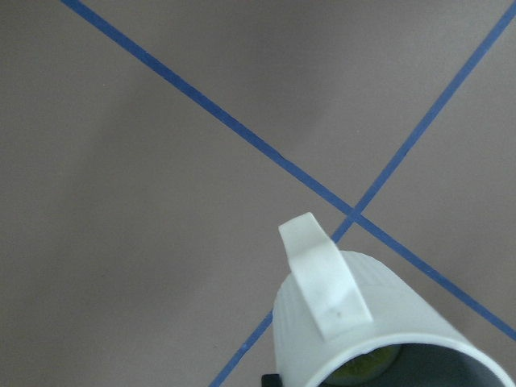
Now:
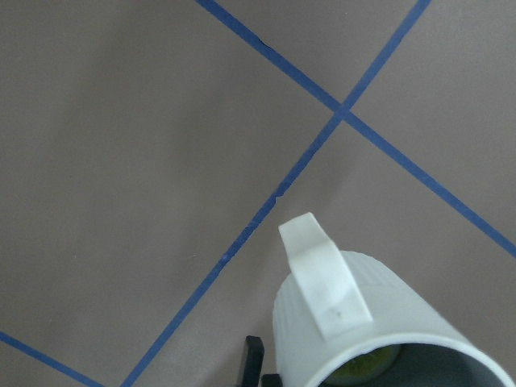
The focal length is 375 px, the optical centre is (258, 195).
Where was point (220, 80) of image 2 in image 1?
[243, 189]
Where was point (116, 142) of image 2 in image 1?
[146, 244]
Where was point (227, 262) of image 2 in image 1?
[247, 351]
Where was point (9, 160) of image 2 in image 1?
[45, 261]
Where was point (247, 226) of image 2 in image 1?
[266, 318]
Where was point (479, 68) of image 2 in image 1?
[477, 176]
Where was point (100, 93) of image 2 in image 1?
[133, 201]
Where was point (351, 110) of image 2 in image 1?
[362, 213]
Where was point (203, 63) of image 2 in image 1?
[228, 175]
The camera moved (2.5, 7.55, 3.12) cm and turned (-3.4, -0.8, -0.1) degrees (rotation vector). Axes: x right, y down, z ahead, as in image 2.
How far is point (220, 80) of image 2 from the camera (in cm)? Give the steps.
Match in image 1: (243, 189)
Lens distortion: small
Without the rotation = (243, 189) rotated by (3.4, 0.8, 0.1) degrees = (248, 167)
Parallax in y = 167 - 80 = 87 px
Pixels from centre = 167 - 195 = -28 px
Depth = (focal length * move down - pixels from centre * move ahead) / parallax = (375 * 7.55 - (-28) * 3.12) / 87 = (2831.25 - (-87.36)) / 87 = 2918.61 / 87 = 33.5 cm
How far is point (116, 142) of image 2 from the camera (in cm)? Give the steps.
Match in image 1: (146, 244)
Lens distortion: small
Without the rotation = (146, 244) rotated by (3.4, 0.8, 0.1) degrees = (152, 221)
Parallax in y = 221 - 142 = 79 px
Pixels from centre = 221 - 195 = 26 px
Depth = (focal length * move down - pixels from centre * move ahead) / parallax = (375 * 7.55 - 26 * 3.12) / 79 = (2831.25 - 81.12) / 79 = 2750.13 / 79 = 34.8 cm
